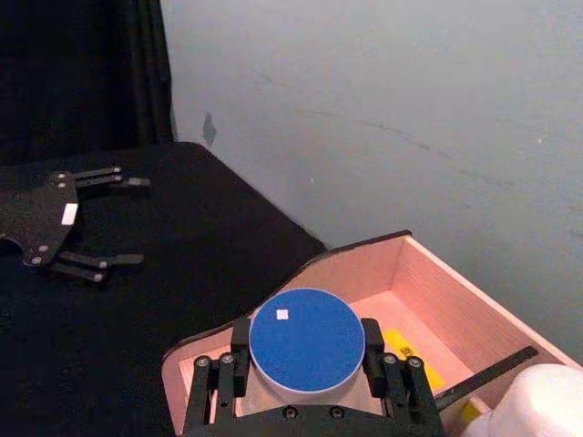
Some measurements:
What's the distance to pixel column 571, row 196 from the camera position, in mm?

235 mm

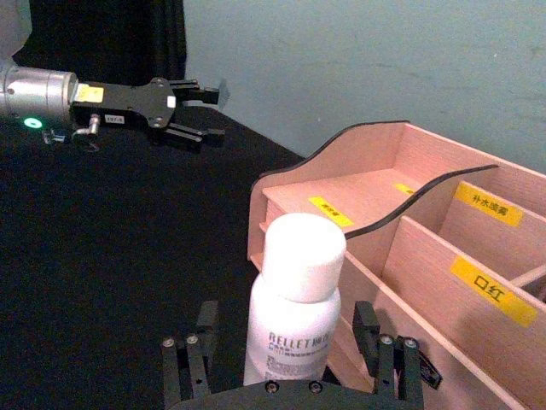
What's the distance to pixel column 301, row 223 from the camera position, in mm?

152 mm

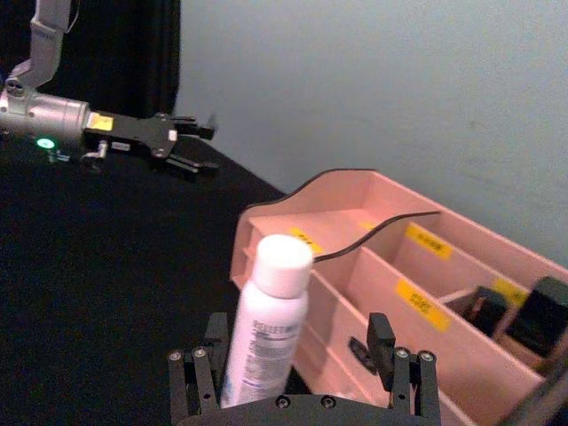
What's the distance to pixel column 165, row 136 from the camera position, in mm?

420 mm

